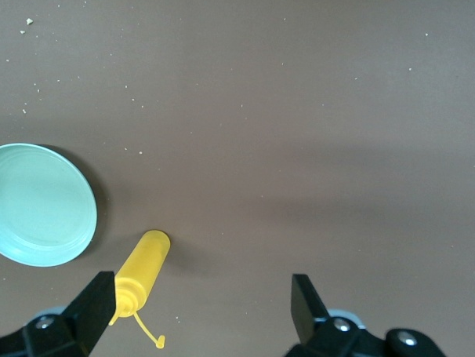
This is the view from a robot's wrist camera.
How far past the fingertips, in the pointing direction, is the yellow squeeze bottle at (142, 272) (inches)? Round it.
8 in.
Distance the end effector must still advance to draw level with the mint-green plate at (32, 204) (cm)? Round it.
31 cm.
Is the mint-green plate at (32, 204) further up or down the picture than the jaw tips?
Up.
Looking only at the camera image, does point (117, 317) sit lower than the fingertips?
Yes.
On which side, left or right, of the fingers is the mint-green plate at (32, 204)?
Left.
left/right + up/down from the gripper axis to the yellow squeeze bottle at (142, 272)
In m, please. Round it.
Left: 0.09 m, then down: 0.09 m.
